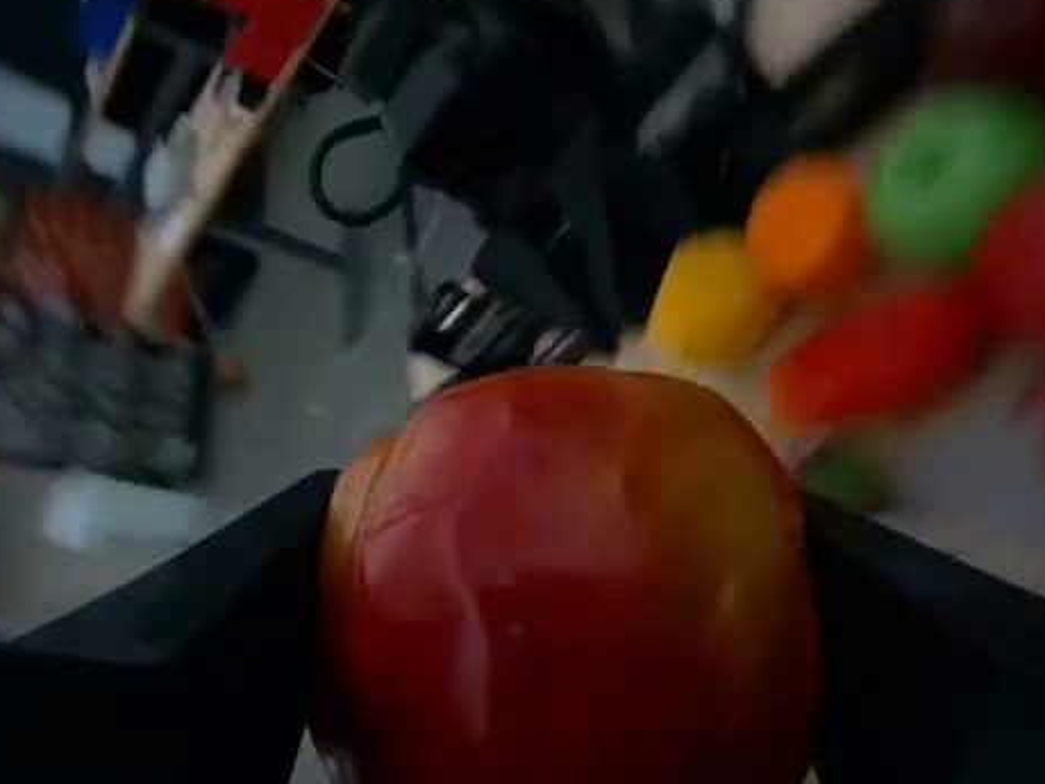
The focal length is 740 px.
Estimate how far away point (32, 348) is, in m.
3.79
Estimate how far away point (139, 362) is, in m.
4.07
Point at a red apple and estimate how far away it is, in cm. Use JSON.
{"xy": [573, 623], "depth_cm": 7.0}
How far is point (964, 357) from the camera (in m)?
0.36
